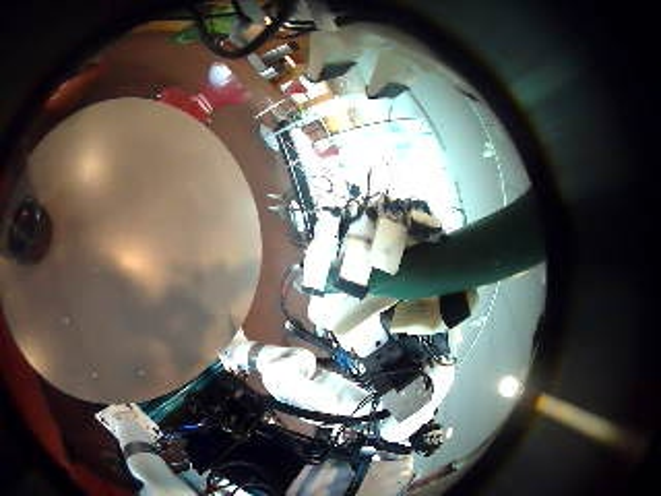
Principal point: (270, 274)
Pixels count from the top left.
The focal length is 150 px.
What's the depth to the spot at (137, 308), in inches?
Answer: The depth of the spot at (137, 308) is 10.6 in.
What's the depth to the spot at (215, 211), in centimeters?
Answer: The distance between the lens and the spot at (215, 211) is 47.2 cm.
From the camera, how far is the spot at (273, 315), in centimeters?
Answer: From the viewpoint of this photo, the spot at (273, 315) is 188.1 cm away.
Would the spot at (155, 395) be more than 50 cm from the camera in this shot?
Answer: no
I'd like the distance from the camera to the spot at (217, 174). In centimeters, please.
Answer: The camera is separated from the spot at (217, 174) by 48.0 cm.
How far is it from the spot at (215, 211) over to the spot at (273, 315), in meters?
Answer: The direct distance between the spot at (215, 211) and the spot at (273, 315) works out to 1.592 m.
